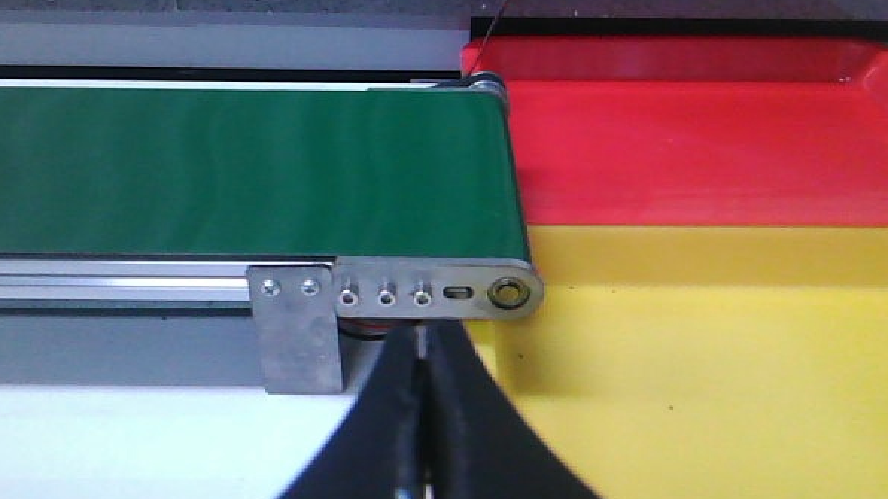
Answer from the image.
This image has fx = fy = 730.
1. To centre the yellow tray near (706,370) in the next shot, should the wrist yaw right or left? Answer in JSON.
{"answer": "right"}
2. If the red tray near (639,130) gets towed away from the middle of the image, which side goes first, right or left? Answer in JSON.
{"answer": "right"}
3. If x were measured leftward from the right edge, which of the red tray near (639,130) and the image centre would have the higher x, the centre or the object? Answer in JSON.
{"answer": "the centre"}
